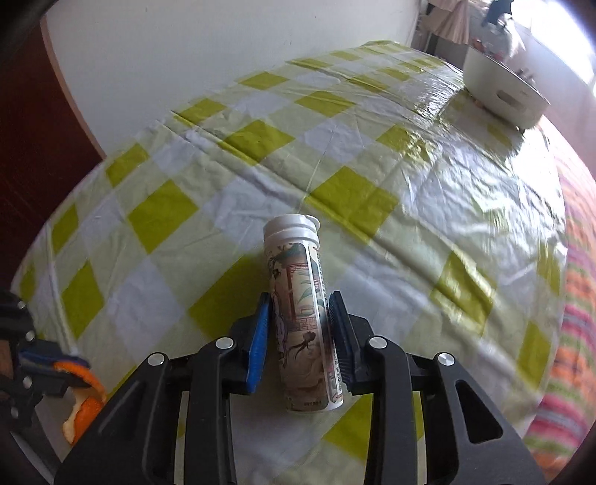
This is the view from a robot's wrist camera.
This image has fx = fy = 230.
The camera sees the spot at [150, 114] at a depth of 366 mm.
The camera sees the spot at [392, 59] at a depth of 357 mm.
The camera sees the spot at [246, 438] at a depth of 93 mm.
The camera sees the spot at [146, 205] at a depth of 166 mm.
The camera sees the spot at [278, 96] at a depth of 242 mm.
